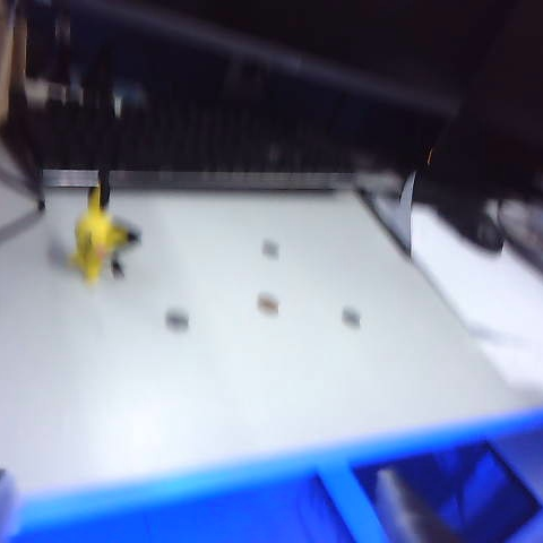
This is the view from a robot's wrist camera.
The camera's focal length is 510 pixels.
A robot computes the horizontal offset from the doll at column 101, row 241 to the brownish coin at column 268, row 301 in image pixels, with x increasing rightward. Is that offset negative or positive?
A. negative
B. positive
B.
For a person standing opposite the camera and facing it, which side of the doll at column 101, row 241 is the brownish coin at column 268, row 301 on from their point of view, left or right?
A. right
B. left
B.
